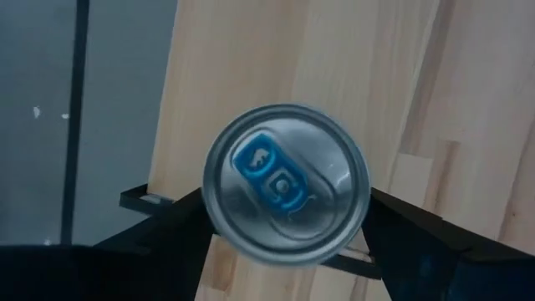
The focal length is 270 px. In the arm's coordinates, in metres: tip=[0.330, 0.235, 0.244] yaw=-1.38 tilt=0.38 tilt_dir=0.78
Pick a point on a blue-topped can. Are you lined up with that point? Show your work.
Blue-topped can: pixel (287, 179)
Going straight down, the gripper lands at: (294, 200)
Gap right in the picture: about 0.001 m
Gap up in the picture: about 0.012 m
Picture right, in the arm's axes = (cos(yaw), sin(yaw)) = (cos(-1.38), sin(-1.38)) = (0.190, -0.982)
Picture up, in the arm's axes = (-sin(yaw), cos(yaw)) = (0.982, 0.190)
Move = gap right * picture right + gap up * picture up = 0.001 * (0.190, -0.982) + 0.012 * (0.982, 0.190) = (0.012, 0.001) m
New position = tip + move = (0.330, 0.235) + (0.012, 0.001) = (0.342, 0.236) m
Distance to move = sqrt(0.012^2 + 0.001^2) = 0.012 m
Lined up (within 0.02 m)? 0.012 < 0.02, so yes
